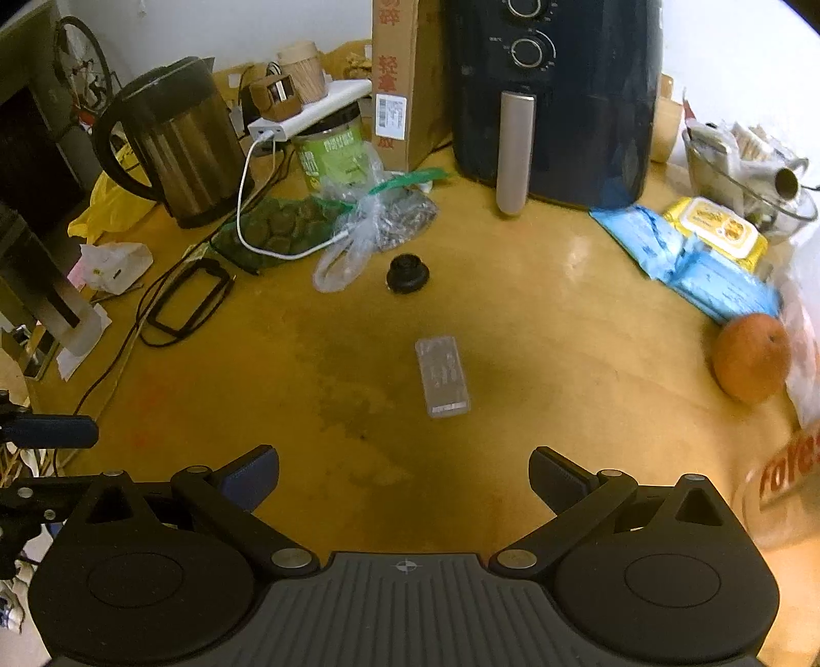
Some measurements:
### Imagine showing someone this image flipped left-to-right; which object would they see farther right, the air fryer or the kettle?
The kettle

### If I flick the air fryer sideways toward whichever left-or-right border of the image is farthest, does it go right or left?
Left

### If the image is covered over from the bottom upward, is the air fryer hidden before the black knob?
No

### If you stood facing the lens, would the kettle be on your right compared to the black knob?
Yes

